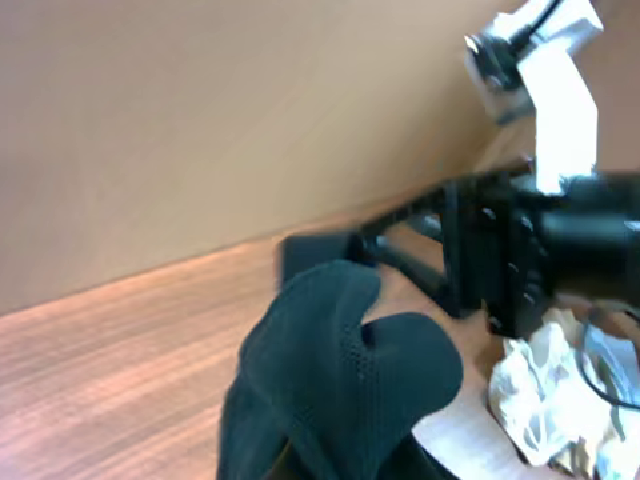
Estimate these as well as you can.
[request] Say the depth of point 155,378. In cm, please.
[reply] I'd estimate 57.5 cm.
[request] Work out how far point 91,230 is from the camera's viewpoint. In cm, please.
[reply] I'd say 55.5 cm.
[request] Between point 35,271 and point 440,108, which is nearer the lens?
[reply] Looks like point 35,271.
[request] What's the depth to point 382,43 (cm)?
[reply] Roughly 54.7 cm.
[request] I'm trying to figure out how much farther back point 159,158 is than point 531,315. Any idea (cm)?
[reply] My estimate is 34.1 cm.
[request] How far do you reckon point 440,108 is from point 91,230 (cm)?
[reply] Roughly 55.8 cm in a straight line.
